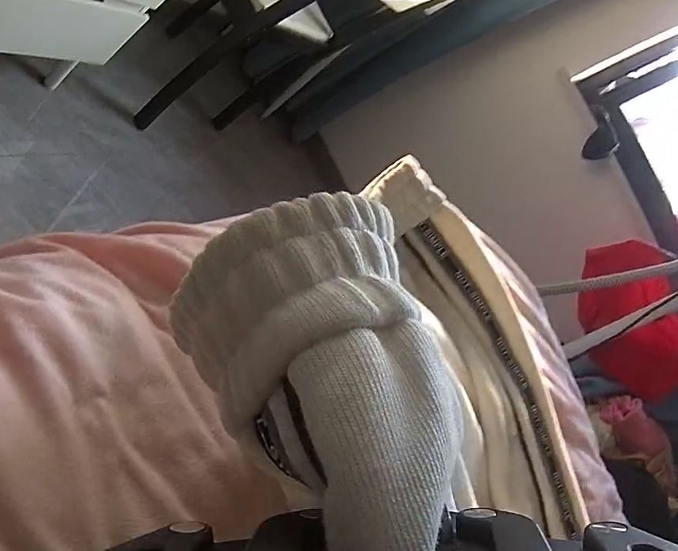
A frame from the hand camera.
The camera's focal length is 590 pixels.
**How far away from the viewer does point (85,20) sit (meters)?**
0.9 m, roughly.

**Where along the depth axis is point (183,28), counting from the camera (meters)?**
Roughly 1.6 m from the viewpoint.

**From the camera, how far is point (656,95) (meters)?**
Its depth is about 1.6 m.

